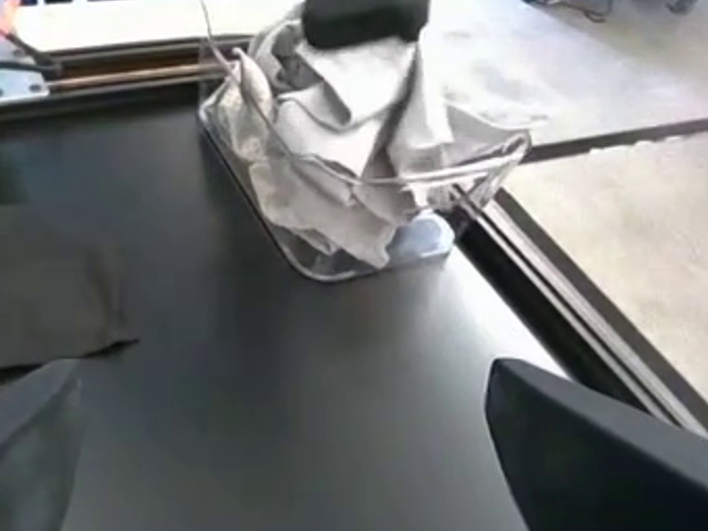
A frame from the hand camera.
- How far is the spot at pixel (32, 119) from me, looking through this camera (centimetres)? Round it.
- Estimated at 52 cm.
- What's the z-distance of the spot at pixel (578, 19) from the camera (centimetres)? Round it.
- The depth is 318 cm.
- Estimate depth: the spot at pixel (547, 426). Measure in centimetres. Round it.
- It's roughly 10 cm from the lens.
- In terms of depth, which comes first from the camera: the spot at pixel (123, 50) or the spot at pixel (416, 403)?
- The closer one is the spot at pixel (416, 403).
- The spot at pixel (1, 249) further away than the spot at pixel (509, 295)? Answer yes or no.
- no
